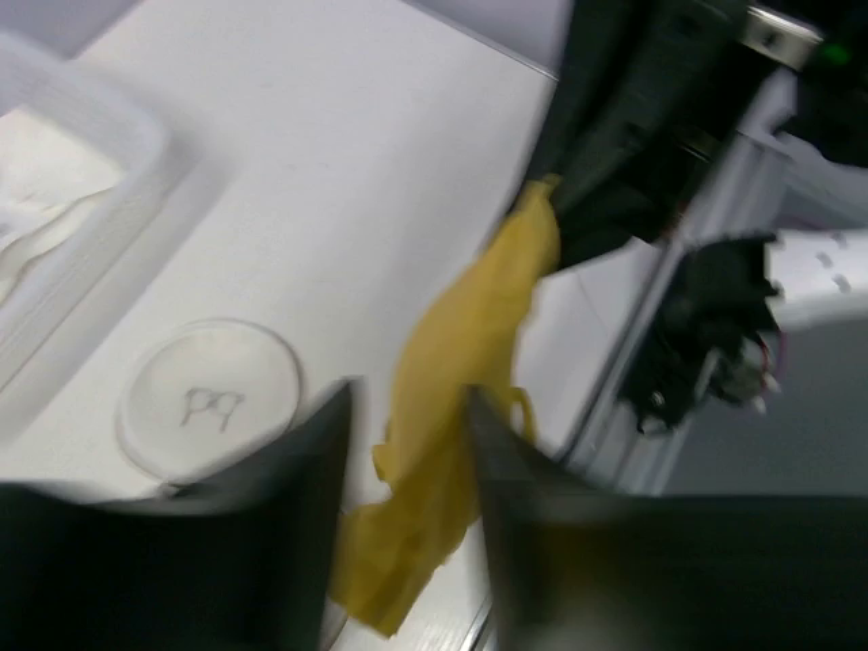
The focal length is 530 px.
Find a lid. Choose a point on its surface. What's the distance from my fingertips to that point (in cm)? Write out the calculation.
Where the fingertips would meet: at (410, 392), depth ≈ 14.9 cm
Lid: at (214, 389), depth ≈ 50.3 cm
Ahead = object depth − fingertip depth = 50.3 − 14.9 = 35.4 cm
Right of the fingertips ≈ -20.1 cm
Down from the fingertips ≈ 4.0 cm
Straight-line distance = √(ahead² + right² + down²) = √(35.4² + (-20.1)² + 4.0²) = 40.9 cm
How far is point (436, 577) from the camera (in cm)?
46.9
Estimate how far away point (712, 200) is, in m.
0.629
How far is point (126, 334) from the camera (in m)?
0.513
